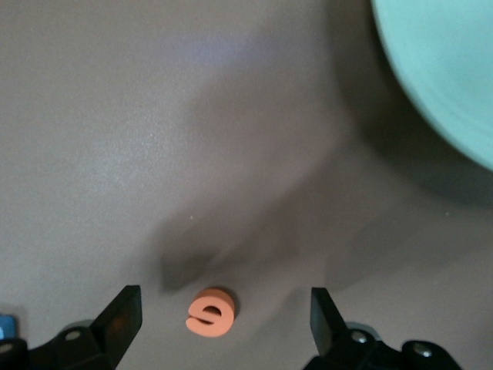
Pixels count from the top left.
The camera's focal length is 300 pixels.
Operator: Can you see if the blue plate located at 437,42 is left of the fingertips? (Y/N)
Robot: N
